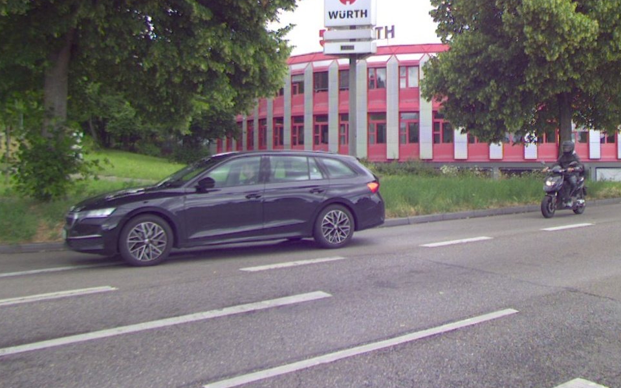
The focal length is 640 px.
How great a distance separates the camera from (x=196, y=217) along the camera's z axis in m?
8.75

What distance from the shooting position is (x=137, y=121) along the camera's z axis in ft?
49.0

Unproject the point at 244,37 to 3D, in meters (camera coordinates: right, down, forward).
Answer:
(-1.25, -2.92, 12.42)

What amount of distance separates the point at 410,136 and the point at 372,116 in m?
5.42

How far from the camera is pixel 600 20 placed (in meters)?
16.2

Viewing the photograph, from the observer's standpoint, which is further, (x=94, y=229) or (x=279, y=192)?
(x=279, y=192)

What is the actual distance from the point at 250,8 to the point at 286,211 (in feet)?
15.1

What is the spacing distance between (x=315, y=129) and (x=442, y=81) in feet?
110

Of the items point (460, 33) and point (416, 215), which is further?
point (460, 33)

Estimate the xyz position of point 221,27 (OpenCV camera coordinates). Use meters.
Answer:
(-1.63, -2.99, 11.98)

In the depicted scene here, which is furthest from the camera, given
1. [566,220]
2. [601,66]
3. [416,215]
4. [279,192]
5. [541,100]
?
[541,100]

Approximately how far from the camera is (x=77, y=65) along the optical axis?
12.9m

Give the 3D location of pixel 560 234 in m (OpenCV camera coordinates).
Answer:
(4.08, 0.65, 10.20)

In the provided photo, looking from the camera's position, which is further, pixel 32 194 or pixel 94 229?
pixel 32 194

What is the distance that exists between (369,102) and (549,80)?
24.0 metres

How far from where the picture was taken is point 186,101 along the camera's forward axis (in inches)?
579

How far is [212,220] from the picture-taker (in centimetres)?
885

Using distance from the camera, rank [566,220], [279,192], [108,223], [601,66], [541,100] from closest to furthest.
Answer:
[108,223], [279,192], [566,220], [601,66], [541,100]

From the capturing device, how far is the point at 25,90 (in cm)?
1488

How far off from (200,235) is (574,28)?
1076 cm

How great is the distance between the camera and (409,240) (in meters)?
9.91

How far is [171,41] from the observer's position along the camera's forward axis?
38.4 ft

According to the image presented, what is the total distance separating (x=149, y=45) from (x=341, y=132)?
3072 cm
